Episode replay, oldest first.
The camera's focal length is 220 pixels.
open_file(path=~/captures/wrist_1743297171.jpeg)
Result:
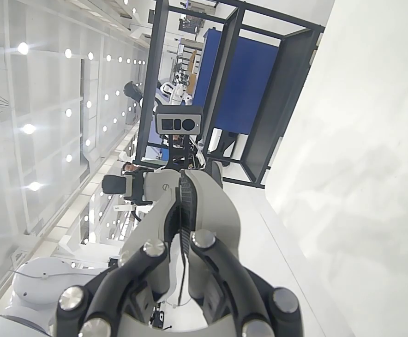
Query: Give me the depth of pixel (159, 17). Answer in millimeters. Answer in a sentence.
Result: Pixel (159, 17) sits 989mm from the camera.
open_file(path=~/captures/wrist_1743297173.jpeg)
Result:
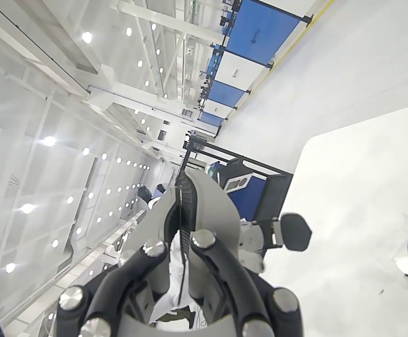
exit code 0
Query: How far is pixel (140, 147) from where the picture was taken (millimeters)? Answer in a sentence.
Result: The range from the camera to pixel (140, 147) is 6601mm.
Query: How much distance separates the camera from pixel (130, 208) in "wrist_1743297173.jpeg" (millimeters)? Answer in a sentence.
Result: The distance from the camera to pixel (130, 208) in "wrist_1743297173.jpeg" is 6571mm.
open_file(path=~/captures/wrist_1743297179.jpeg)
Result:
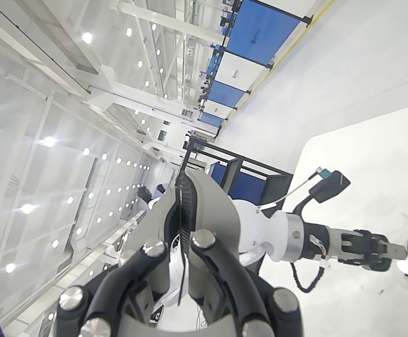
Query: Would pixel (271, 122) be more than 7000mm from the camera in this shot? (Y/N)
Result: N
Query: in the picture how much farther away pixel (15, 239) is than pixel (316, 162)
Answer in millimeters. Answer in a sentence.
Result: How much farther pixel (15, 239) is than pixel (316, 162) from the camera: 2862mm.
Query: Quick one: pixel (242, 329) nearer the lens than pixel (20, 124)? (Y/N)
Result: Y
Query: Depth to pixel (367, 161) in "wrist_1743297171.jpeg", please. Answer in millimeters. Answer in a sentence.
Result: The camera is separated from pixel (367, 161) in "wrist_1743297171.jpeg" by 338mm.
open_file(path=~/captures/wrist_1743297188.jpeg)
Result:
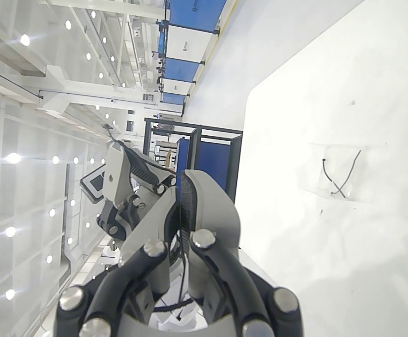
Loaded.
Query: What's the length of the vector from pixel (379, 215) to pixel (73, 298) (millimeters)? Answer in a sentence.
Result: Pixel (379, 215) and pixel (73, 298) are 409mm apart.
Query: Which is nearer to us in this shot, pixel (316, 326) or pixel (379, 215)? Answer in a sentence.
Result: Comparing how far pixel (316, 326) and pixel (379, 215) are from the camera, the nearer is pixel (379, 215).
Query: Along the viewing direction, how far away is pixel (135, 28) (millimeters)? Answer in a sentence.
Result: The distance between the lens and pixel (135, 28) is 5700mm.
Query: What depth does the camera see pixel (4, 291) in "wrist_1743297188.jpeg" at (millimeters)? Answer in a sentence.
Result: The range from the camera to pixel (4, 291) in "wrist_1743297188.jpeg" is 3495mm.
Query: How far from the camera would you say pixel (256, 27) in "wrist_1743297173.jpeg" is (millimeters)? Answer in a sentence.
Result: The distance between the lens and pixel (256, 27) in "wrist_1743297173.jpeg" is 4026mm.
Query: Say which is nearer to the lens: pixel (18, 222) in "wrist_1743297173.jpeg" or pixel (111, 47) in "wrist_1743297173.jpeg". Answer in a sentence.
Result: Of pixel (18, 222) in "wrist_1743297173.jpeg" and pixel (111, 47) in "wrist_1743297173.jpeg", the one in front from the camera's view is pixel (18, 222) in "wrist_1743297173.jpeg".
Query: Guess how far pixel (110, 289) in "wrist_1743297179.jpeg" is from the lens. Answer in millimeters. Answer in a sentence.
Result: The scene depth at pixel (110, 289) in "wrist_1743297179.jpeg" is 67mm.
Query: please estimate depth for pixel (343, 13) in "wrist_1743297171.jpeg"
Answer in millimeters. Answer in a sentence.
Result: From the look of it, pixel (343, 13) in "wrist_1743297171.jpeg" is 453mm from the camera.
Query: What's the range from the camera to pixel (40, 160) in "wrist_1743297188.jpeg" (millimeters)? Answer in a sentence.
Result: Pixel (40, 160) in "wrist_1743297188.jpeg" lies at roughly 4459mm from the camera.
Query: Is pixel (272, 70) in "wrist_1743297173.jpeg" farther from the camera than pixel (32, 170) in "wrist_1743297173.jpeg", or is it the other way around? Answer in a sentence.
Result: Of pixel (272, 70) in "wrist_1743297173.jpeg" and pixel (32, 170) in "wrist_1743297173.jpeg", the one with the larger depth is pixel (272, 70) in "wrist_1743297173.jpeg".
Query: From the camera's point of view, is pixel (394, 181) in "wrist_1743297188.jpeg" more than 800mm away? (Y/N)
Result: N
